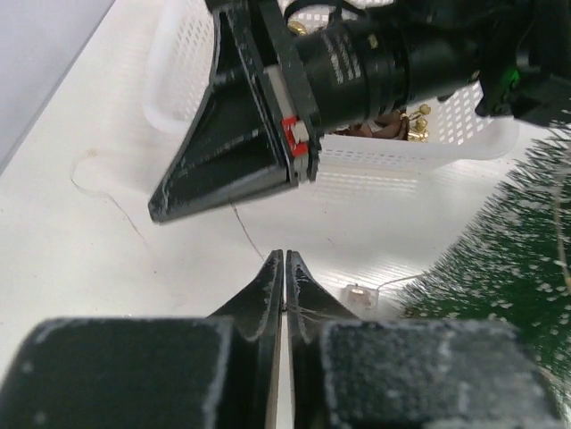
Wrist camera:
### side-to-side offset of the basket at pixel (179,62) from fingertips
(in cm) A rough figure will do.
left: 11 centimetres

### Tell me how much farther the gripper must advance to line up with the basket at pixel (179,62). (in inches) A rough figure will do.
11 inches

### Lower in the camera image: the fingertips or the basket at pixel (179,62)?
the fingertips

